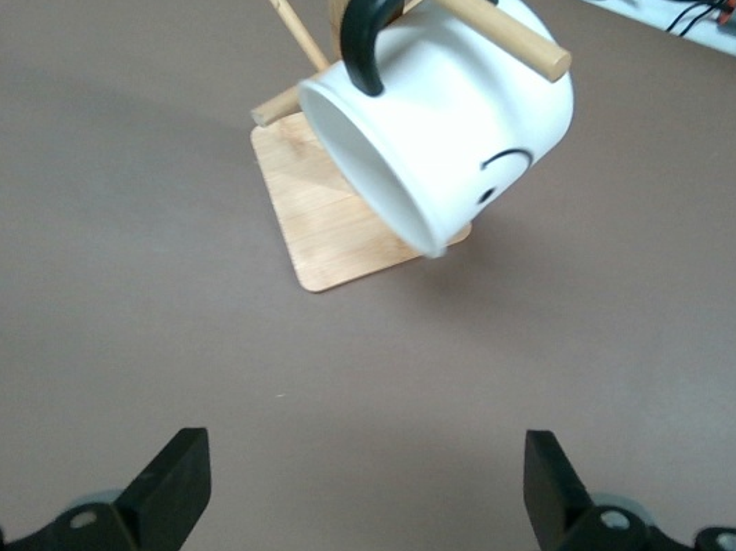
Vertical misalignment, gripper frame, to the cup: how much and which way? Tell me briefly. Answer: Looks like 4.4 in up.
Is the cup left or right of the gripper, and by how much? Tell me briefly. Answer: 0.8 in right, roughly.
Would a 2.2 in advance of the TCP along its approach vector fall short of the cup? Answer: No.
